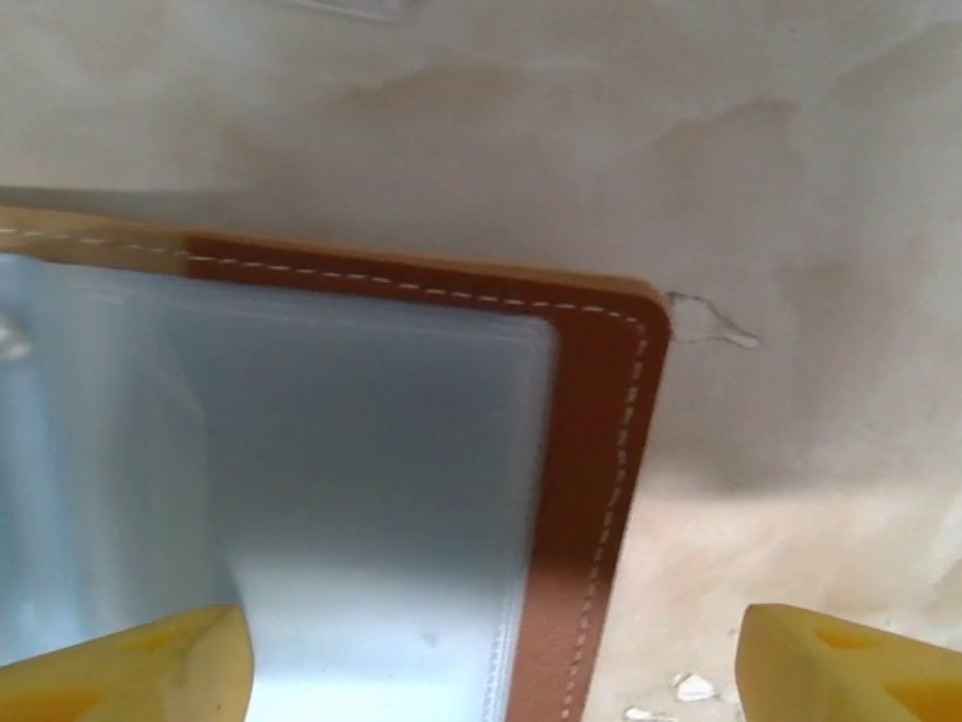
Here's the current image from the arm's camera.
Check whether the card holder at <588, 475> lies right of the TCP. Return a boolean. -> true
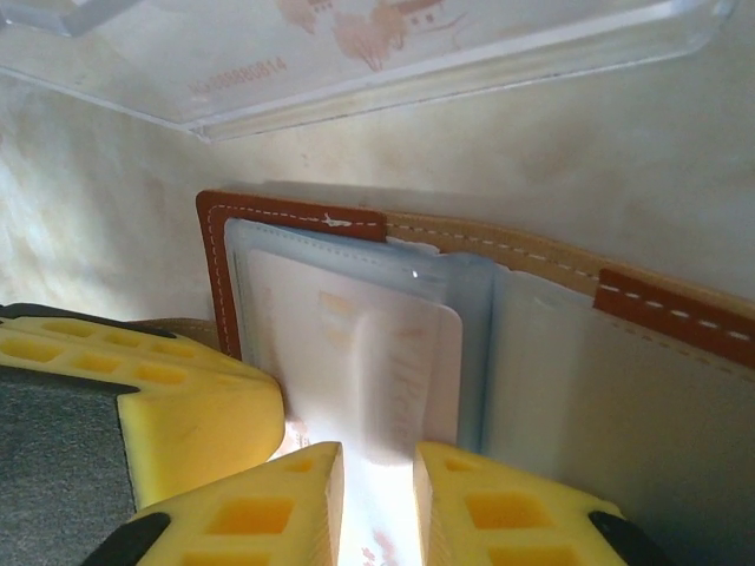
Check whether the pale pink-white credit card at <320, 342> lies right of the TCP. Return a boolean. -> false
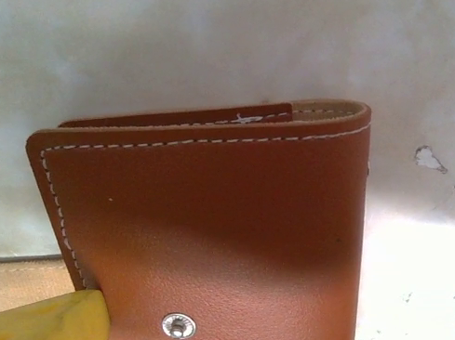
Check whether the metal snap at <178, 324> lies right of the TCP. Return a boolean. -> false
